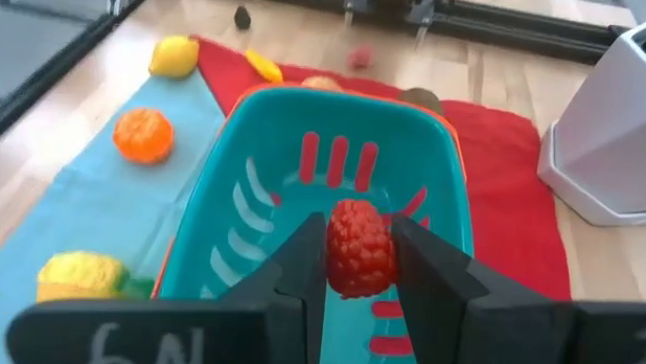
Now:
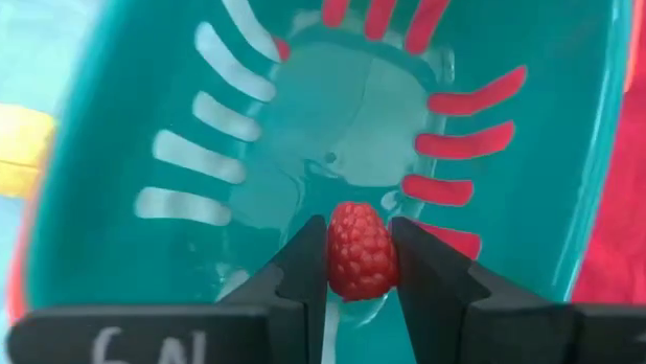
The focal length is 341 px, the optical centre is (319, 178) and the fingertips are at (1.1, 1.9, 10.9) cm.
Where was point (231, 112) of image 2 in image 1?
[247, 244]
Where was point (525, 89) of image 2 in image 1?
[428, 196]
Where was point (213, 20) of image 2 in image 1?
[241, 181]
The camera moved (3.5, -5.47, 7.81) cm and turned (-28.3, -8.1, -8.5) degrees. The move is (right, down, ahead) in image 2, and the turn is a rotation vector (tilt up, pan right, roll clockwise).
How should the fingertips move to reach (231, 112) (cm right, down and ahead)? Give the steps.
In image 1: (247, 244)
Lens distortion: small
Corrected for the turn = (247, 244) rotated by (28.3, 8.1, 8.5) degrees = (299, 64)
Shift in x = 299 - 231 = 68 px
Pixels from centre = 299 - 319 = -20 px
Depth = (focal length · move right - pixels from centre · move ahead) / shift = (341 · 3.5 - (-20) · 7.81) / 68 = (1193.5 - (-156.2)) / 68 = 1349.7 / 68 = 19.8 cm
Right of the camera = (x - centre x) · depth / focal length = (231 - 319) · 19.8 / 341 = -5.1 cm
Down from the camera = (y - centre y) · depth / focal length = (112 - 178) · 19.8 / 341 = -3.8 cm
From the fingertips = (right, down, depth) - fingertips = (-5.1, -3.8, 19.8) - (1.1, 1.9, 10.9) = (-6.2, -5.7, 8.9) cm
Between the fingers? no
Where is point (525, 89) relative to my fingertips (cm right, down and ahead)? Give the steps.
In image 1: (428, 196)
Lens distortion: small
Corrected for the turn = (428, 196) rotated by (28.3, 8.1, 8.5) degrees = (507, 37)
Shift in y = 37 - 89 = -52 px
Pixels from centre = 37 - 178 = -141 px
Depth = (focal length · move down - pixels from centre · move ahead) / shift = (341 · (-5.47) - (-141) · 7.81) / (-52) = (-1865.27 - (-1101.21)) / (-52) = -764.06 / (-52) = 14.7 cm
Right of the camera = (x - centre x) · depth / focal length = (525 - 319) · 14.7 / 341 = 8.9 cm
Down from the camera = (y - centre y) · depth / focal length = (89 - 178) · 14.7 / 341 = -3.8 cm
From the fingertips = (right, down, depth) - fingertips = (8.9, -3.8, 14.7) - (1.1, 1.9, 10.9) = (7.8, -5.7, 3.8) cm
Between the fingers? no
